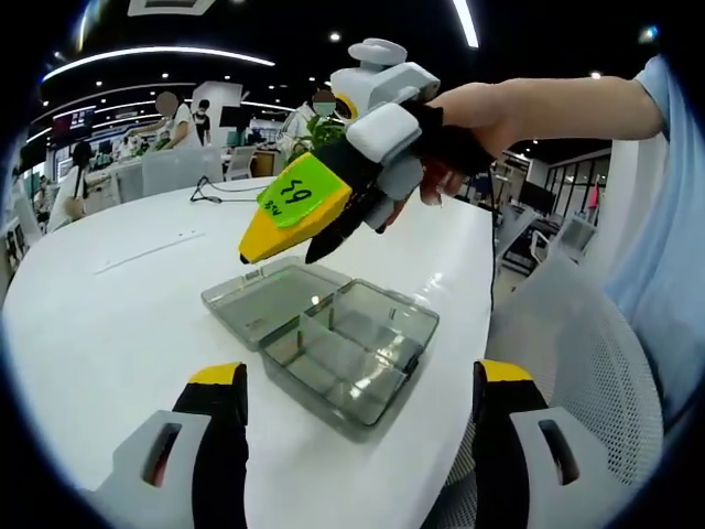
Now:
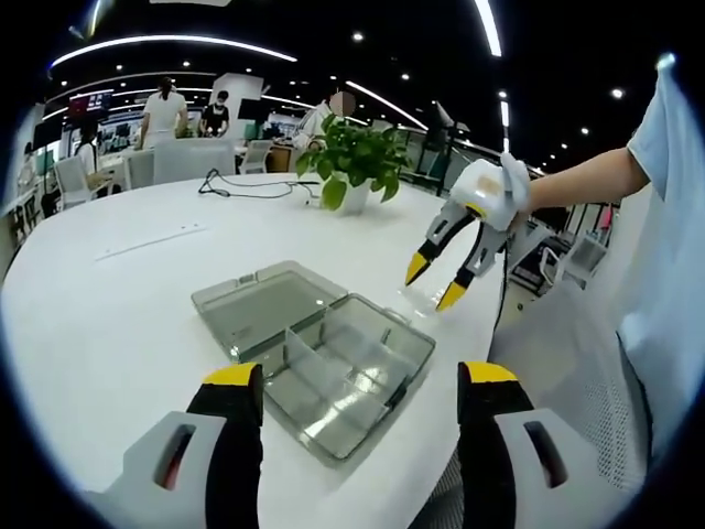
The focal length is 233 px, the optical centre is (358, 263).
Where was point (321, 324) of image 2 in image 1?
[330, 309]
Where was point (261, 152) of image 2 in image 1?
[245, 158]
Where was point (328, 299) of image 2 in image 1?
[333, 286]
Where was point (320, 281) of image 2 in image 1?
[322, 272]
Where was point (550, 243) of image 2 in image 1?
[538, 226]
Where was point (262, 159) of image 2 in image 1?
[247, 165]
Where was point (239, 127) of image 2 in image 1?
[221, 135]
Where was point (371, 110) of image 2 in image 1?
hidden
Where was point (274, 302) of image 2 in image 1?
[283, 293]
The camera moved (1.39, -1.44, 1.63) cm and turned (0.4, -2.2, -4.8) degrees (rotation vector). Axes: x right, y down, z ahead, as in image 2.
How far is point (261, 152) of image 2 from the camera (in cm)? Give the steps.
Match in image 1: (245, 158)
Lens distortion: too large to triangulate
Estimated depth: about 241.4 cm
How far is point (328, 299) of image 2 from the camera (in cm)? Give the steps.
Match in image 1: (333, 286)
Lens distortion: small
With the camera's turn undone = (333, 286) rotated by (-0.4, 2.2, 4.8) degrees = (340, 286)
Parallax in y = 286 - 299 = -13 px
Pixels from centre = 286 - 263 = 23 px
Depth = (focal length * move down - pixels from centre * move ahead) / parallax = (233 * (-1.44) - 23 * 1.63) / (-13) = (-335.52 - 37.49) / (-13) = -373.01 / (-13) = 28.7 cm
